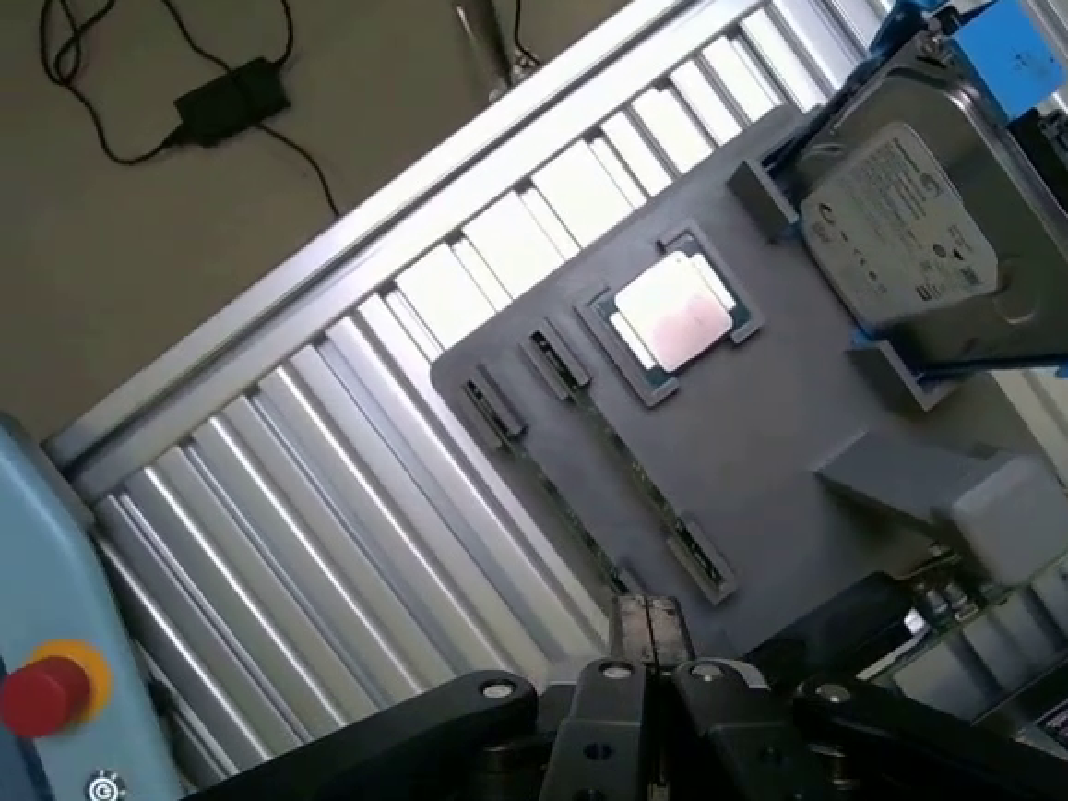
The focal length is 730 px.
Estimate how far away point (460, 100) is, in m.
1.18
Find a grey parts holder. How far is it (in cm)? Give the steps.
Pixel: (674, 486)
Endpoints: (561, 547), (854, 329)
Apparent span = sqrt((854 - 561)^2 + (547 - 329)^2) = 365 px
Actual span: about 16.7 cm
Depth = focal length * actual span / apparent span = 730 * 16.7 / 365 = 33.4 cm
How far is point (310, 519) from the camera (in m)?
0.35
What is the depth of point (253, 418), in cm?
34.5
